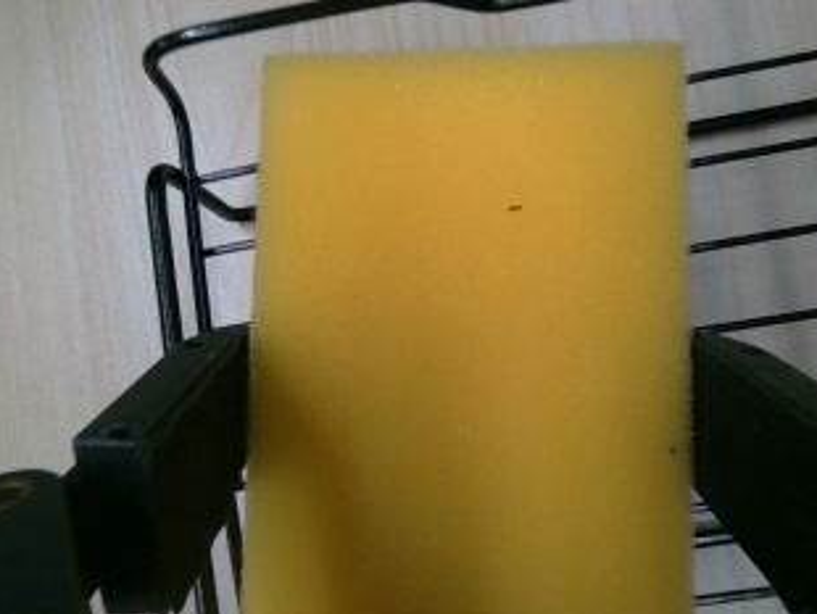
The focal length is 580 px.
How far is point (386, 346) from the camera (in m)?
0.080
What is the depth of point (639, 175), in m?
0.079
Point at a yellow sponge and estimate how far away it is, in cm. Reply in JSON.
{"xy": [470, 491], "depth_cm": 7.8}
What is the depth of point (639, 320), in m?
0.079
